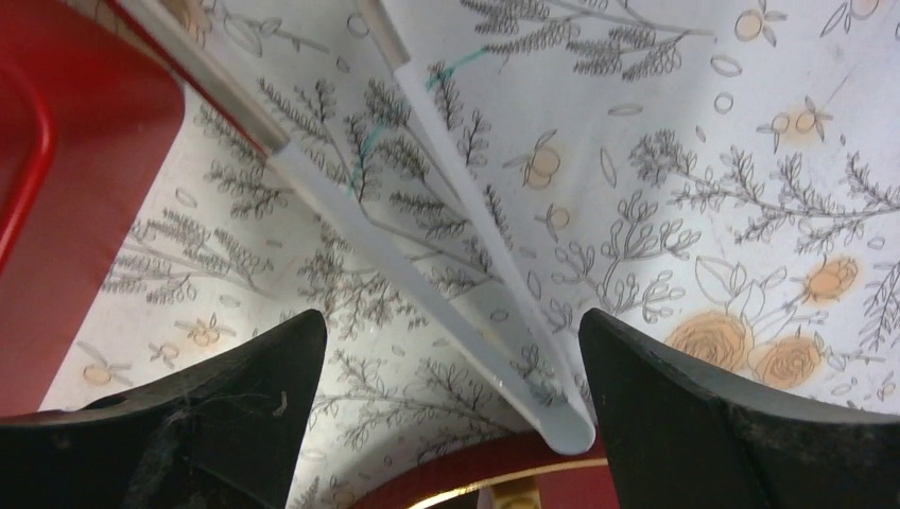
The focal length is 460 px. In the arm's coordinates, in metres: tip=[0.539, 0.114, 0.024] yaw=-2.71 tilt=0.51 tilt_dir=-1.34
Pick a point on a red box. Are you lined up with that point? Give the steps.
Red box: at (91, 100)
Going straight down, the gripper lands at: (447, 294)
Offset right in the image ≈ -0.076 m
Offset up in the image ≈ 0.068 m
Image right, in the arm's axes = (cos(yaw), sin(yaw)) = (cos(-2.71), sin(-2.71)) = (-0.908, -0.418)
Image up, in the arm's axes = (-sin(yaw), cos(yaw)) = (0.418, -0.908)
Move = offset right × image right + offset up × image up = -0.076 × (-0.908, -0.418) + 0.068 × (0.418, -0.908) = (0.097, -0.030) m
Goal = tip + move = (0.539, 0.114) + (0.097, -0.030) = (0.636, 0.084) m
Distance to move = √(0.097² + (-0.030)²) = 0.102 m
Lined up (within 0.02 m)? 0.102 ≥ 0.02, so no
